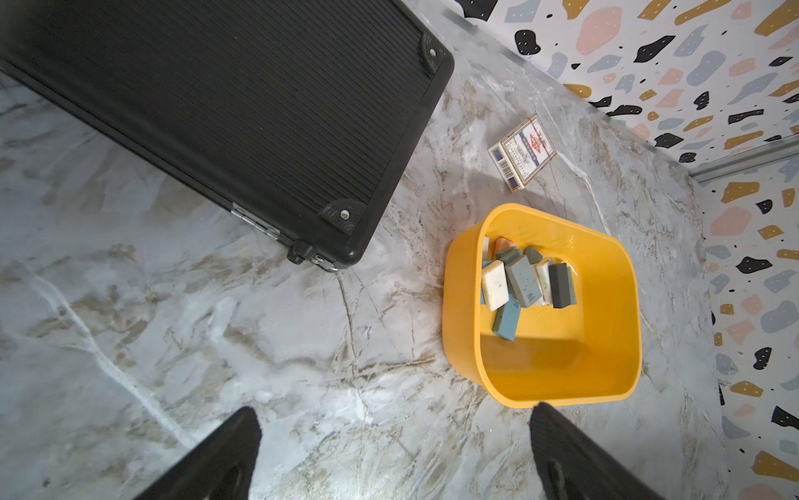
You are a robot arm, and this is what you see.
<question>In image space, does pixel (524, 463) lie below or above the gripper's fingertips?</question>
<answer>below</answer>
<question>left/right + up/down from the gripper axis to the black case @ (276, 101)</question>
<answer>left 7.5 centimeters, up 9.1 centimeters</answer>
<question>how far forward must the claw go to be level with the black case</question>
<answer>around 13.8 centimeters</answer>
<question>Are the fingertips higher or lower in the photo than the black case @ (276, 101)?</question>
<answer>lower</answer>
